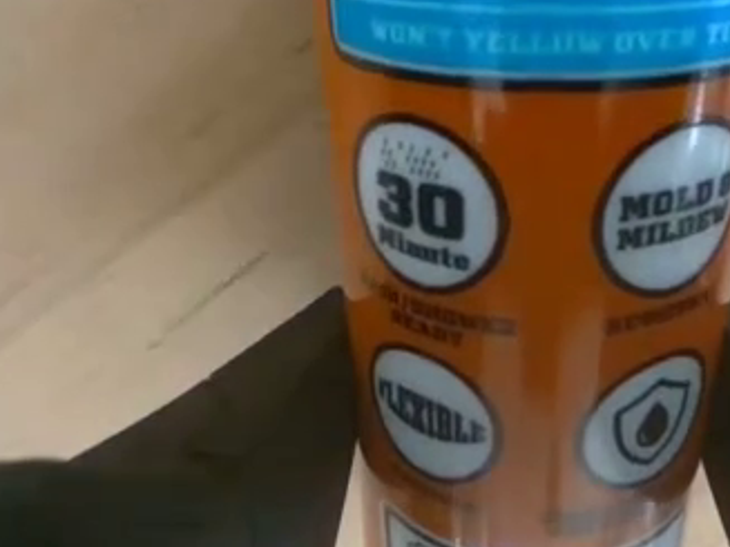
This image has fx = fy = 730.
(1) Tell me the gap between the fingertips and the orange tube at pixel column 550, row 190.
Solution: 48mm from the fingertips.
